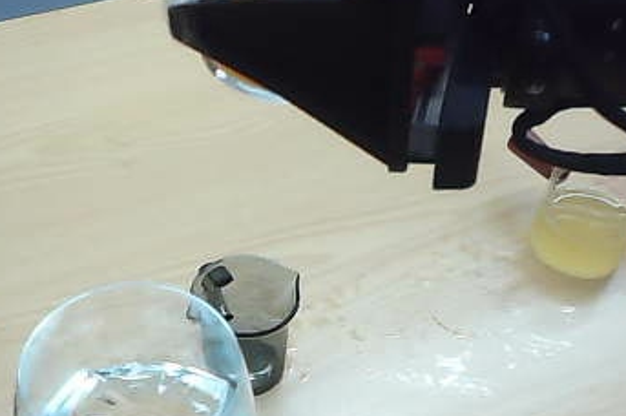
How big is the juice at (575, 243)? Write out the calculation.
Real size ≈ 5.4 cm
Endpoints: (563, 273), (598, 193)
Apparent size = √((598 − 563)² + (273 − 193)²) = 87 px
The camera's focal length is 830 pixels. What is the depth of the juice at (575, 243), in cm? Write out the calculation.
Depth = focal length × real size / apparent size = 830 × 5.4 / 87 = 51.5 cm
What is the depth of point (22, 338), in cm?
49.6
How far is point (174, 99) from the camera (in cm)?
66.0
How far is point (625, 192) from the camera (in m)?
0.523
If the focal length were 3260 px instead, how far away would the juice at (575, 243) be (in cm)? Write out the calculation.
Depth = focal length × real size / apparent size = 3260 × 5.4 / 87 = 202.3 cm
